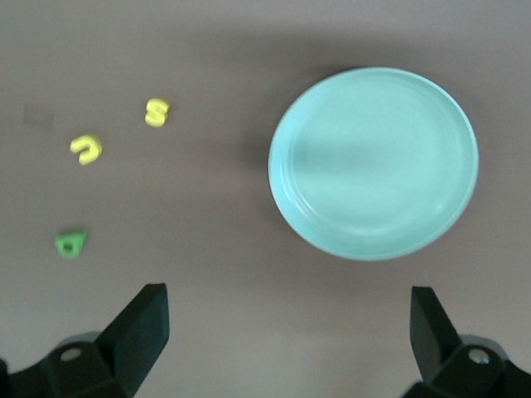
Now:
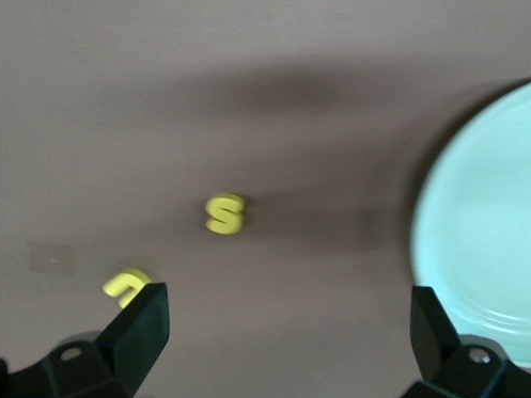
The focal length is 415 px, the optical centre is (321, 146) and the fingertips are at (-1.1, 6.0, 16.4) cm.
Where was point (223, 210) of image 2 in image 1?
[155, 109]
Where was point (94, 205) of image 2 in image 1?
[72, 87]
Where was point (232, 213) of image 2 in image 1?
[160, 113]
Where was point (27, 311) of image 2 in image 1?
[16, 151]
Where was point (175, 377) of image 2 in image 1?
[110, 214]
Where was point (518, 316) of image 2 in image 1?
[339, 223]
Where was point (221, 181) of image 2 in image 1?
[157, 90]
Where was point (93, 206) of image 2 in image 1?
[71, 87]
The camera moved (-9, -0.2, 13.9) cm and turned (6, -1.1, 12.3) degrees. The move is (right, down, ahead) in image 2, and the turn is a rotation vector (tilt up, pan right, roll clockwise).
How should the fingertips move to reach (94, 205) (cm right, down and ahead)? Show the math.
In image 1: (72, 87)
Lens distortion: small, but there's too little parallax to triangulate reliably
Depth by eye ≈ 26.4 cm
Right of the camera ≈ -14.6 cm
Down from the camera ≈ 3.8 cm
Offset = (right, down, depth) - fingertips = (-14.6, 3.8, 26.4) - (-1.1, 6.0, 16.4) = (-13.5, -2.2, 10.0) cm
If I closed now, would that point be between the fingertips? no
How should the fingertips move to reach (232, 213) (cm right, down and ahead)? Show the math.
In image 1: (160, 113)
Lens distortion: small
Corrected for the turn = (160, 113) rotated by (-6, 1.1, -12.3) degrees = (170, 190)
Disparity in x = 170 - 232 = -62 px
Pixels from centre = 170 - 321 = -151 px
Depth = (focal length · move right - pixels from centre · move ahead) / disparity = (415 · (-9) - (-151) · 13.9) / (-62) = (-3735 - (-2098.9)) / (-62) = -1636.1 / (-62) = 26.4 cm
Right of the camera = (x - centre x) · depth / focal length = (232 - 321) · 26.4 / 415 = -5.7 cm
Down from the camera = (y - centre y) · depth / focal length = (213 - 146) · 26.4 / 415 = 4.3 cm
Offset = (right, down, depth) - fingertips = (-5.7, 4.3, 26.4) - (-1.1, 6.0, 16.4) = (-4.6, -1.7, 10.0) cm
If I closed now, would that point be between the fingertips? no
